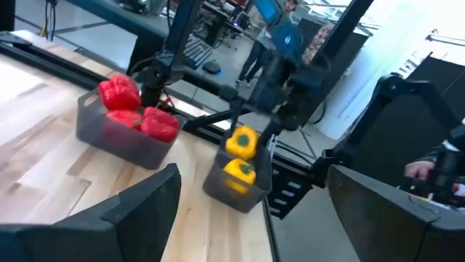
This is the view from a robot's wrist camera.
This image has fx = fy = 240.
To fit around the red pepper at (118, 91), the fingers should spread 7.3 centimeters.
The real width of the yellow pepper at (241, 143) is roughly 6.3 centimeters.
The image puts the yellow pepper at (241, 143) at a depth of 55.9 centimeters.
